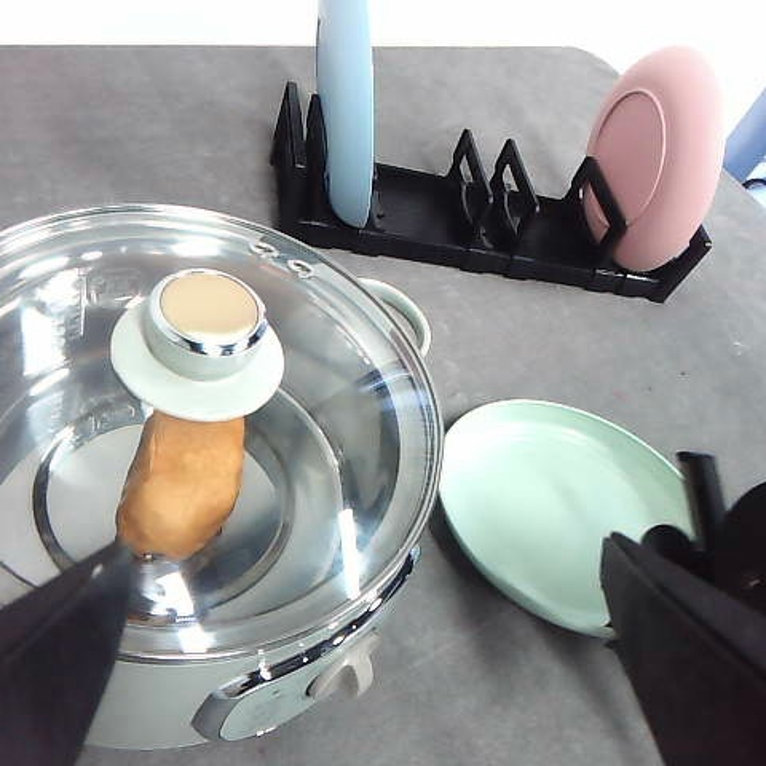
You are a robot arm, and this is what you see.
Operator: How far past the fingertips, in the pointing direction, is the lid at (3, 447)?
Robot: roughly 9.3 inches
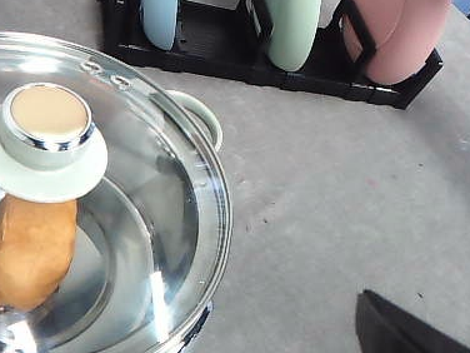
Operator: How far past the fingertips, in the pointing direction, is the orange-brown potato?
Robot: roughly 7.8 inches
